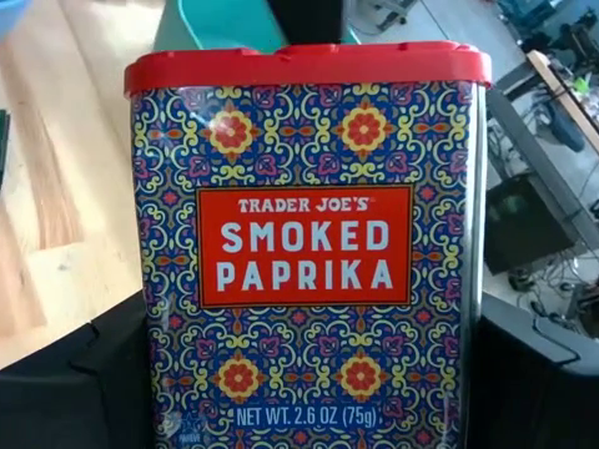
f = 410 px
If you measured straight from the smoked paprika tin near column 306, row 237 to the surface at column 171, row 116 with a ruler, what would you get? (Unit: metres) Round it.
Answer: 0.03 metres
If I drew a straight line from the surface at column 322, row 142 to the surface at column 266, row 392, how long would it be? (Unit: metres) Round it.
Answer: 0.05 metres
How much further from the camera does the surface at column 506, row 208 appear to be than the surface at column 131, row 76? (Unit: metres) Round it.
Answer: 2.55 metres
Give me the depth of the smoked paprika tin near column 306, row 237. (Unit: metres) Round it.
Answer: 0.07 metres
